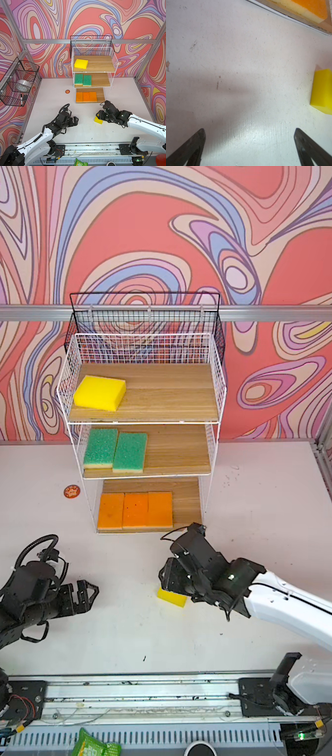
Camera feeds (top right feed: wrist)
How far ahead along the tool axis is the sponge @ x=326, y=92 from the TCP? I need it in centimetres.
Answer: 10.4 cm.
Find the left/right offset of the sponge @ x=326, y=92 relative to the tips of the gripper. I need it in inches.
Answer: 6.6 in right.
